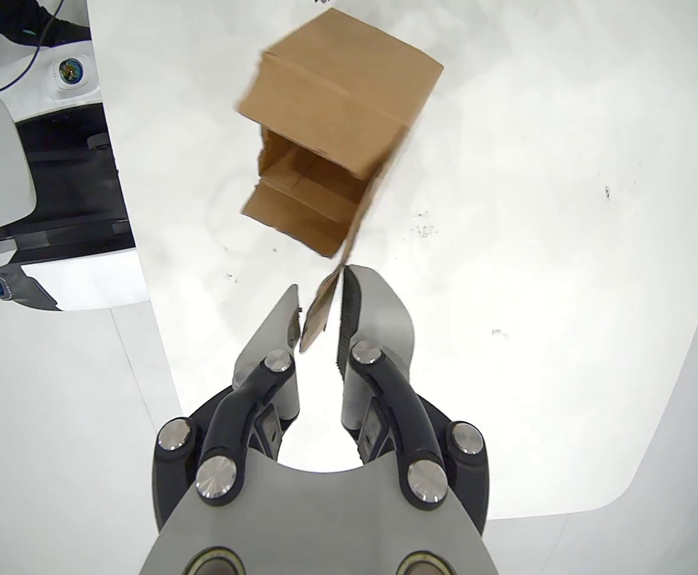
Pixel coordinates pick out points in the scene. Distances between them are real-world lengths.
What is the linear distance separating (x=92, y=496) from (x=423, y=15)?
91.45 inches

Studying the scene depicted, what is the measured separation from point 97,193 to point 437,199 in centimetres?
73.7

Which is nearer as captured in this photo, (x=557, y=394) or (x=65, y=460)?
(x=557, y=394)

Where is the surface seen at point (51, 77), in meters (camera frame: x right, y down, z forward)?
(-0.566, -0.400, 0.457)

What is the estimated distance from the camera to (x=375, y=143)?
0.12 metres

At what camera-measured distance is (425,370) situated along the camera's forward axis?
315 millimetres

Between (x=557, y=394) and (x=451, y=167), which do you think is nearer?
(x=451, y=167)

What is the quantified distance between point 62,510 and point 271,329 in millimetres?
2498

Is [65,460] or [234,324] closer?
[234,324]

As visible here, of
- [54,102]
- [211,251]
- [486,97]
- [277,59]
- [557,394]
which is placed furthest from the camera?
[54,102]

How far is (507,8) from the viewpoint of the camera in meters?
0.21

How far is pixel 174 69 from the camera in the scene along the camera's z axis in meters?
0.22

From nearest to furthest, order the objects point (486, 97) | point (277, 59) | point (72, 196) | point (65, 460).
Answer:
1. point (277, 59)
2. point (486, 97)
3. point (72, 196)
4. point (65, 460)

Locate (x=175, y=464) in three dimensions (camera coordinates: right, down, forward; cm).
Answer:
(-4.2, 4.3, 6.6)

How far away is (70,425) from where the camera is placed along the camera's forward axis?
123.3 centimetres

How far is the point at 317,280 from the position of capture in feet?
0.93

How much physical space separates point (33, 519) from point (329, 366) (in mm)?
2675

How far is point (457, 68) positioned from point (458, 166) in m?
0.08

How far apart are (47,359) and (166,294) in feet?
4.64

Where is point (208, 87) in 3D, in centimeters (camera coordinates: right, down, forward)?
(-12.0, -16.9, 22.5)

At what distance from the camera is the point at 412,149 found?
242 mm

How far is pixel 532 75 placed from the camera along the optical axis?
22.2 centimetres

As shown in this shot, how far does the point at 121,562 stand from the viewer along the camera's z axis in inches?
63.18
